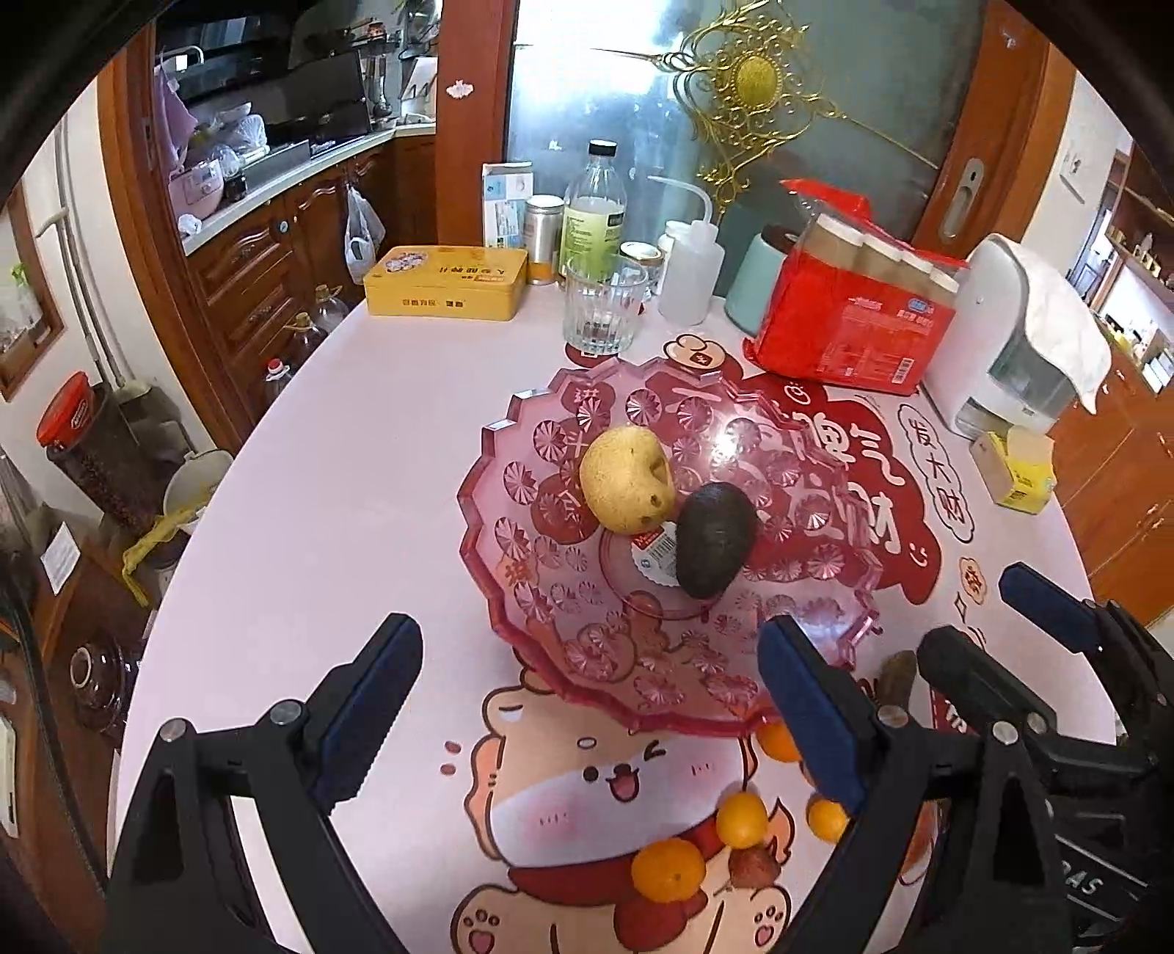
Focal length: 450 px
How wide is the pale fruit at (625, 478) where the fingers would close on it? Roughly is fine. Don't use digits. Six centimetres
Could you tell me how long the dark avocado at (719, 521) is in the real world? Roughly is fine. Don't use digits. Seven centimetres
What's the spatial distance between the pale fruit at (625, 478) and the smaller yellow-orange citrus at (666, 869)? Roughly is fine. Don't use digits. Twenty-three centimetres
what is distance of the smaller yellow-orange citrus at (666, 869) to the camera
Roughly is fine. Don't use digits. Seventeen centimetres
What's the depth of the dark avocado at (719, 521) in this frame? Roughly is fine. Don't use digits. Twenty-eight centimetres
